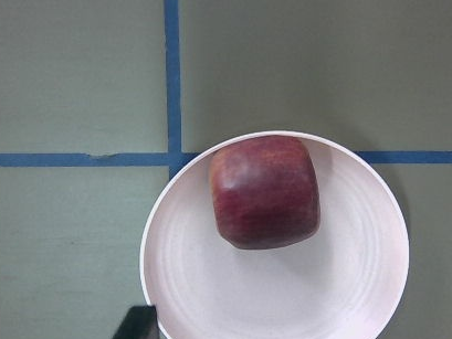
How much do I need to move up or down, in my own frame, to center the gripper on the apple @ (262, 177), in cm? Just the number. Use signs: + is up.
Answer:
1.5
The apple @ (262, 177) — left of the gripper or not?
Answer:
yes
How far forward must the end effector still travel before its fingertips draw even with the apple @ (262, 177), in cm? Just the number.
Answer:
16.2
